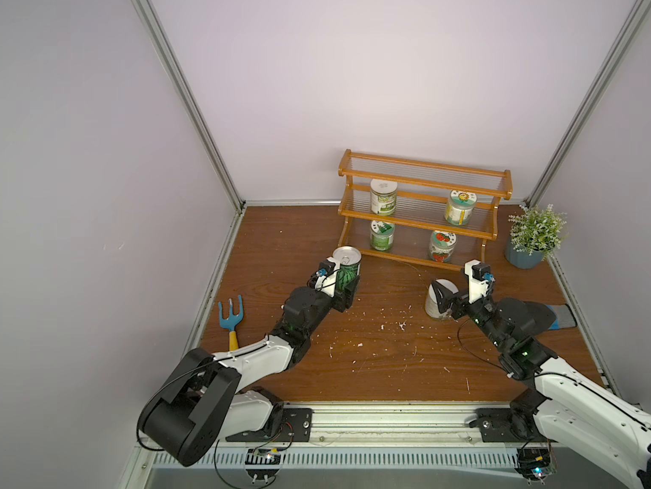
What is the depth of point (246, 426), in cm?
59.2
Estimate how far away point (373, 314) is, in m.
0.936
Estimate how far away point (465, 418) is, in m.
0.779
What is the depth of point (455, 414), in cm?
78.1
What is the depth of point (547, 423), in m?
0.600
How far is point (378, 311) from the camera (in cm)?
94.6
